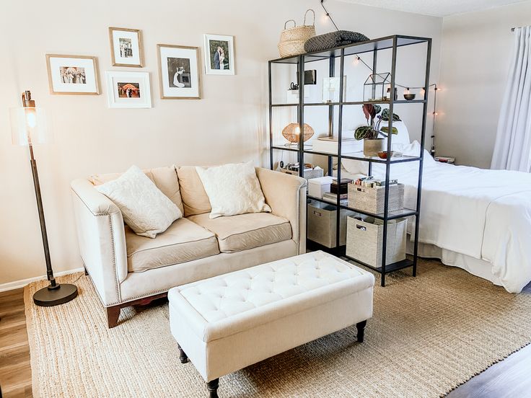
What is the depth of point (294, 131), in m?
3.862
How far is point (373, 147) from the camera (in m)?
2.912
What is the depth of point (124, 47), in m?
3.162
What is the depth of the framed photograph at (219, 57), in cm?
355.9
